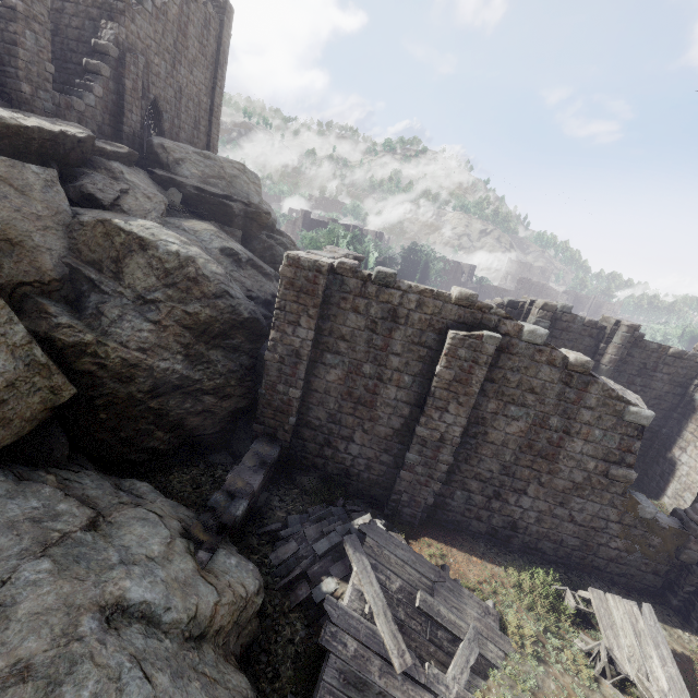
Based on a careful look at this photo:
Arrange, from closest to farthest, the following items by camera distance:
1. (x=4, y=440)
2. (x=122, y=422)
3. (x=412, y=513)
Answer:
(x=4, y=440) → (x=122, y=422) → (x=412, y=513)

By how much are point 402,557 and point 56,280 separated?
36.8ft

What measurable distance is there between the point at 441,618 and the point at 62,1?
91.9 feet

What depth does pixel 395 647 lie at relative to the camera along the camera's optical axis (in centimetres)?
686

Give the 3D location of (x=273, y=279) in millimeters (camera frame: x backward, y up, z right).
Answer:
(-16766, 3327, -3641)

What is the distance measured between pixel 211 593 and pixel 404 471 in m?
6.32

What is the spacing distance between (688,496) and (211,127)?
1421 inches

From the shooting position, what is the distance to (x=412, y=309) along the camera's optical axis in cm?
998

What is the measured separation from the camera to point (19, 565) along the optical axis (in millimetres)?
5609

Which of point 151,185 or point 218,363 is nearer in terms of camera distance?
point 218,363

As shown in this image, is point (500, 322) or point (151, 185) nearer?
point (500, 322)

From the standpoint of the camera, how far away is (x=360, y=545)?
318 inches

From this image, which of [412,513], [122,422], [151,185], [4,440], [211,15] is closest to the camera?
[4,440]

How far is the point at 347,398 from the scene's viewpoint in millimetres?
11109

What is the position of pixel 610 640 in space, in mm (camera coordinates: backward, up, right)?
(-8727, -7295, 6531)

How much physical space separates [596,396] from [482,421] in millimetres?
3149

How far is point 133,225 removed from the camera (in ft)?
33.0

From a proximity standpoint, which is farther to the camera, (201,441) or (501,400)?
(201,441)

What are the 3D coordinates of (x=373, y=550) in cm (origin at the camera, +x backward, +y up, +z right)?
(-820, -473, 58)

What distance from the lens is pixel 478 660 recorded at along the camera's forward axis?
7688mm

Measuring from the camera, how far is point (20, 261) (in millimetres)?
8406

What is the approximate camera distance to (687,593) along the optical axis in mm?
10805

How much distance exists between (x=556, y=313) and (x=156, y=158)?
73.0ft
